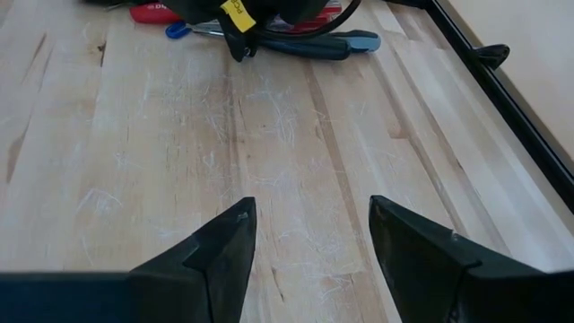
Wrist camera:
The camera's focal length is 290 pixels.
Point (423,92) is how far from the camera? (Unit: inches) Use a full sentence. From the viewpoint of this photo, point (423,92) is 16.4 in away.
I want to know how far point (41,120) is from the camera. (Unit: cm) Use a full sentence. Point (41,120) sits 24.0 cm from the camera.
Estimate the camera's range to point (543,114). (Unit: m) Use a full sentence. In this image, the depth of point (543,114) is roughly 0.486 m.
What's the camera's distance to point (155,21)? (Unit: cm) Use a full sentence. The distance between the lens and point (155,21) is 33.5 cm.
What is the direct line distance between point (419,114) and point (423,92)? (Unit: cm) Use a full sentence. Going straight from point (419,114) to point (423,92) covers 5.1 cm.
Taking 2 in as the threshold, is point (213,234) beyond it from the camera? Yep.
